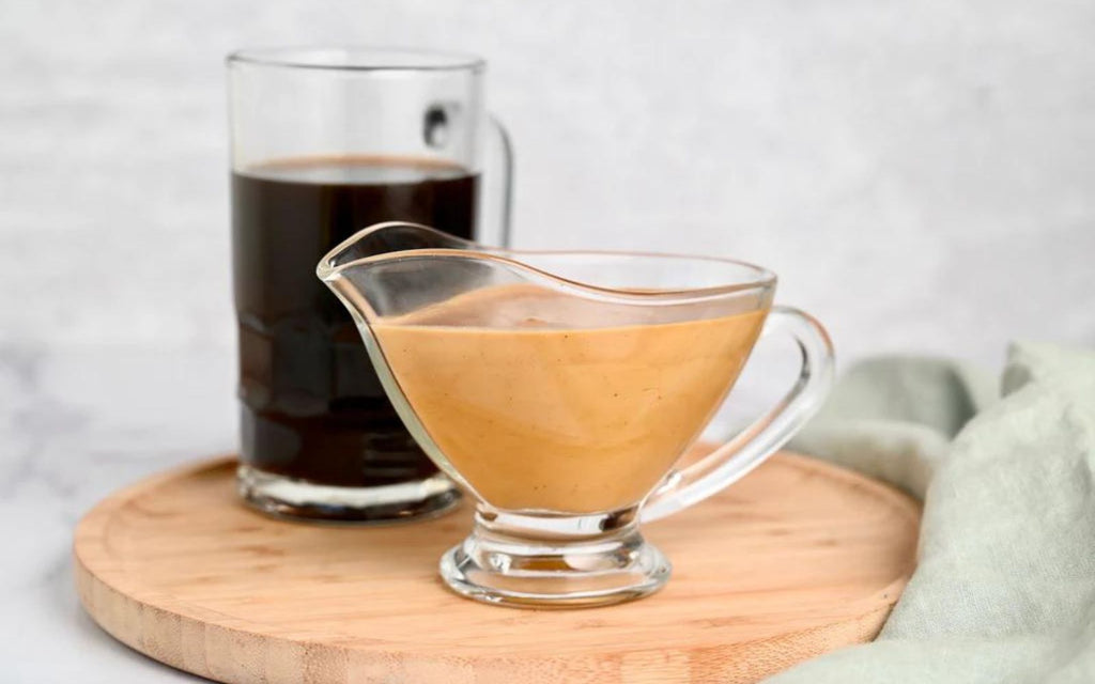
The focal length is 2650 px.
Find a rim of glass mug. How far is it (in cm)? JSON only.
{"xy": [355, 58], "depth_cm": 95.7}
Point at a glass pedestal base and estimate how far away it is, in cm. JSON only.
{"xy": [554, 561], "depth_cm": 82.8}
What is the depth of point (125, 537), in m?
0.882
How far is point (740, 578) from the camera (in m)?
0.847
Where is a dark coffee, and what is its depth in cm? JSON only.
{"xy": [308, 321], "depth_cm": 90.8}
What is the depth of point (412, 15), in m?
1.265
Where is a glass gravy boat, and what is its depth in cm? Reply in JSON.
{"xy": [566, 393], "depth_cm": 79.7}
